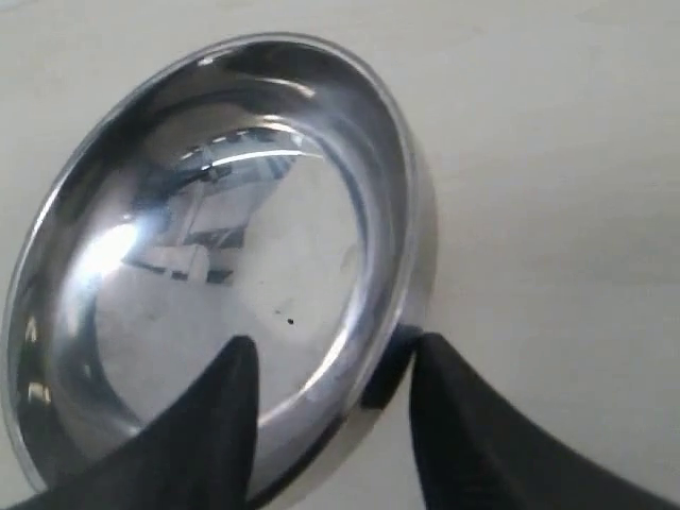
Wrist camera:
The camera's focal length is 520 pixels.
Relative to the camera, pixel <106, 375> sits at a depth of 15 centimetres.
The camera is separated from pixel <668, 60> by 17 centimetres.
In camera coordinates, pixel <92, 163> has a depth of 16 centimetres.
The range from the camera to pixel <483, 256> is 17 centimetres.
The distance between the lens and pixel <240, 294> is 16 centimetres.
The depth at pixel <285, 281> is 16 centimetres.
